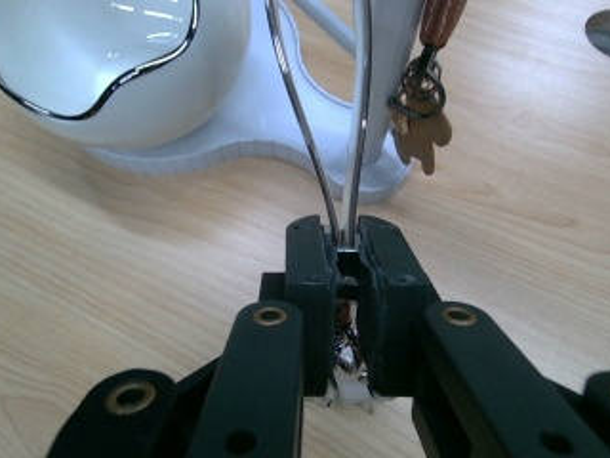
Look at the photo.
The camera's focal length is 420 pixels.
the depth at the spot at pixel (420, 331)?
0.077 meters
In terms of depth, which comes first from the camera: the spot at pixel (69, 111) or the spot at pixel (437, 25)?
the spot at pixel (437, 25)
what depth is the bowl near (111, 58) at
0.251 meters
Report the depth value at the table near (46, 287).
0.226 meters
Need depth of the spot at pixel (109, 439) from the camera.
0.051 meters
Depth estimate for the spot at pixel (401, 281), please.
0.082 meters
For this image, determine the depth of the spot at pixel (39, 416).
0.201 meters
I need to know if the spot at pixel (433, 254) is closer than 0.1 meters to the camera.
no
